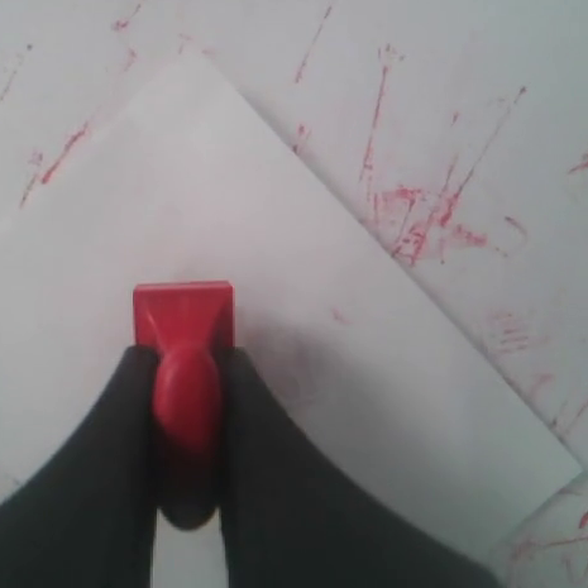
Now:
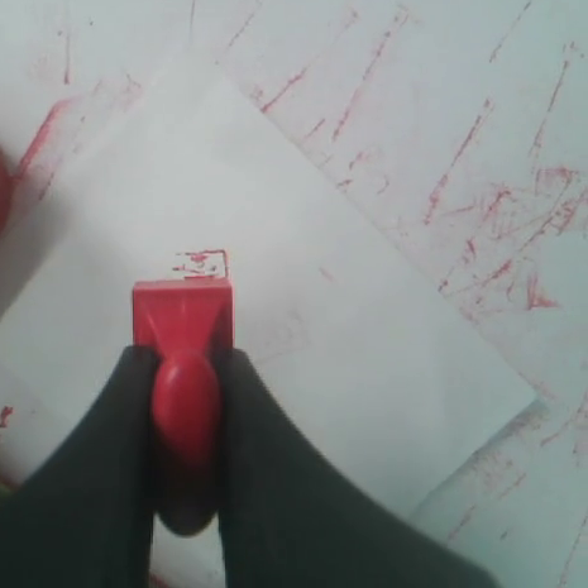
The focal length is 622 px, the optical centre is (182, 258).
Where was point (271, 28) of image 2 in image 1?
[47, 70]
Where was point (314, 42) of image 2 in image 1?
[99, 79]
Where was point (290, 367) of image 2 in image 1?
hidden
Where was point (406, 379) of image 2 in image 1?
hidden
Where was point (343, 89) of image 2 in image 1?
[140, 127]
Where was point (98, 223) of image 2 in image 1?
out of view
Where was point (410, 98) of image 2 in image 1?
[217, 126]
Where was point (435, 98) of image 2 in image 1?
[245, 122]
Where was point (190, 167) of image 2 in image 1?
out of view
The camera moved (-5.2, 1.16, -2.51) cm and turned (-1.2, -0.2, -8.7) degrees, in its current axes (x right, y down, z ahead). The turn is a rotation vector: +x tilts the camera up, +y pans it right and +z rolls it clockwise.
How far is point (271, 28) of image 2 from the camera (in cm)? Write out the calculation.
In image 1: (47, 70)
Lens distortion: small
Corrected for the turn = (47, 70) rotated by (1.2, 0.2, 8.7) degrees = (79, 38)
Disparity in x = 79 − 271 = -192 px
Pixels from centre = 79 − 182 = -103 px
Depth = (focal length × move right − pixels from centre × move ahead) ÷ disparity = (622 × (-5.2) − (-103) × (-2.51)) ÷ (-192) = (-3234.4 − 258.53) ÷ (-192) = -3492.93 ÷ (-192) = 18.2 cm
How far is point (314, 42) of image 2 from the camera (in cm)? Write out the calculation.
In image 1: (99, 79)
Lens distortion: small
Corrected for the turn = (99, 79) rotated by (1.2, 0.2, 8.7) degrees = (130, 54)
Disparity in x = 130 − 314 = -184 px
Pixels from centre = 130 − 182 = -52 px
Depth = (focal length × move right − pixels from centre × move ahead) ÷ disparity = (622 × (-5.2) − (-52) × (-2.51)) ÷ (-184) = (-3234.4 − 130.52) ÷ (-184) = -3364.92 ÷ (-184) = 18.3 cm
